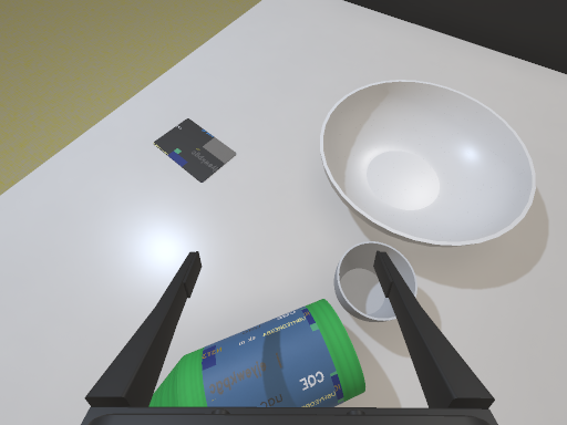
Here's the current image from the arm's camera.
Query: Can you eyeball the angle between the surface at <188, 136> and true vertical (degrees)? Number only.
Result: 90
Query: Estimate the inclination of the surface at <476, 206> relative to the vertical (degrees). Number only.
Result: 50
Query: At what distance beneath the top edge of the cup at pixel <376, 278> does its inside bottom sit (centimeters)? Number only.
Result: 4
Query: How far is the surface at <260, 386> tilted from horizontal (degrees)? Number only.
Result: 5
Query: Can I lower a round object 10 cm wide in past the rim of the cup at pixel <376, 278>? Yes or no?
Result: no
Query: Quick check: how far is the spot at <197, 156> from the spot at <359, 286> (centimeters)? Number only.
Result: 22
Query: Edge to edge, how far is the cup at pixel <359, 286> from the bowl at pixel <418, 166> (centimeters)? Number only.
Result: 1
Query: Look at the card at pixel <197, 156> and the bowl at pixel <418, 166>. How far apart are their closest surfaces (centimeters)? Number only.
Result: 10
